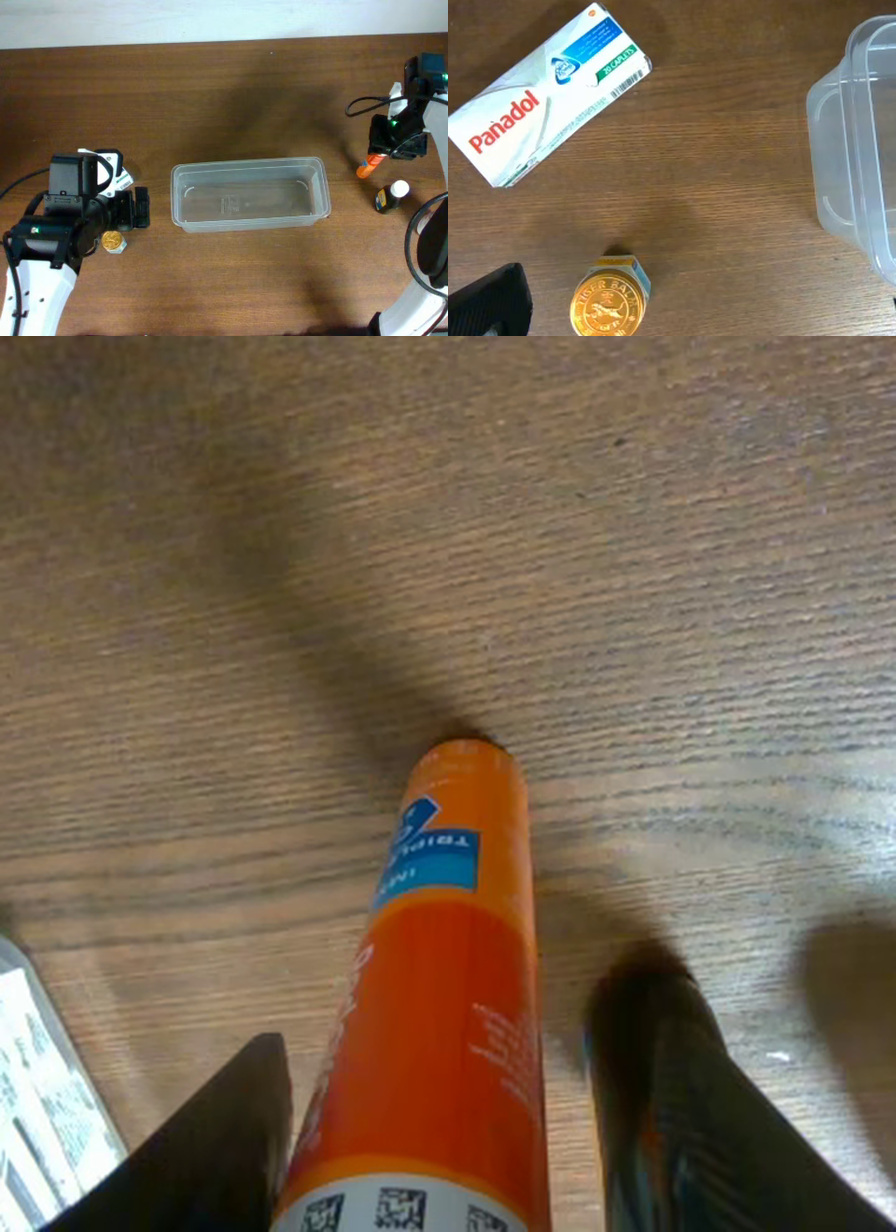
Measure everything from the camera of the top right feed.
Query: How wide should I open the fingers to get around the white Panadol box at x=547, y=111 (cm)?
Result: 5.2 cm
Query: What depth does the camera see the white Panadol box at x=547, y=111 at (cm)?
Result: 22.9 cm
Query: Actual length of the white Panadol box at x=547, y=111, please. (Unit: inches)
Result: 4.7 in
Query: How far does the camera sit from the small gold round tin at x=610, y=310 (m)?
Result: 0.203 m
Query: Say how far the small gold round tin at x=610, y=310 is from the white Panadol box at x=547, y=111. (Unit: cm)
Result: 12.0 cm
